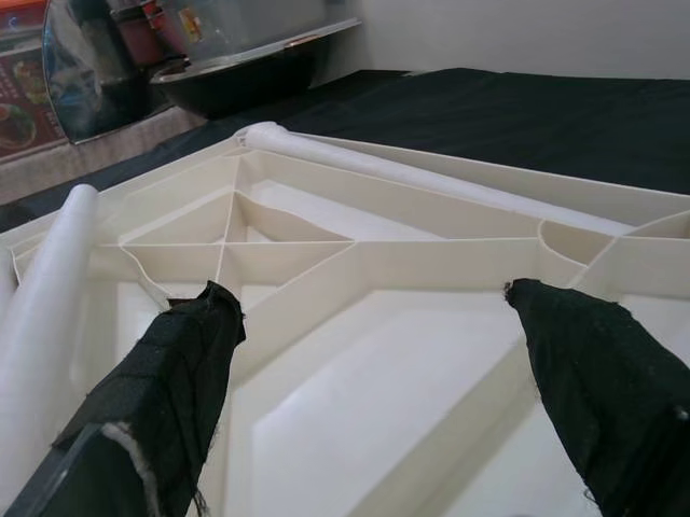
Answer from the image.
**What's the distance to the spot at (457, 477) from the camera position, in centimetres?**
~14.5 cm.

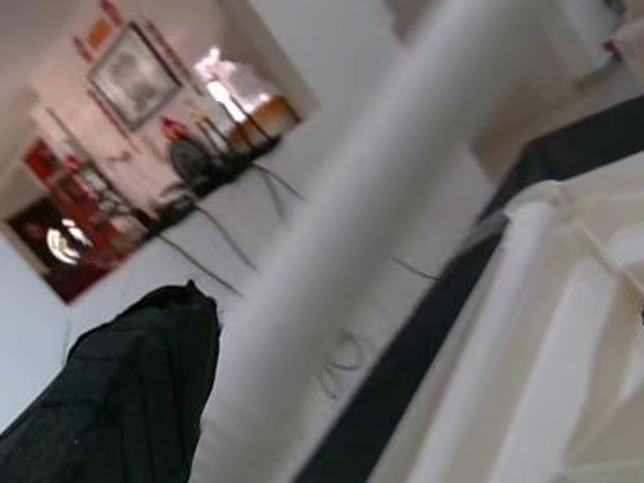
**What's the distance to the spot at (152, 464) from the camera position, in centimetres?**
~7.9 cm.

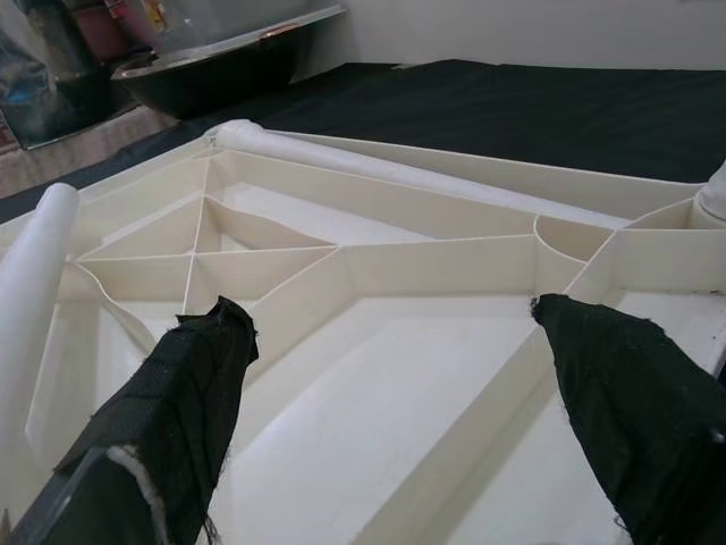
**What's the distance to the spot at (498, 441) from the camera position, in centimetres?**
~15.3 cm.

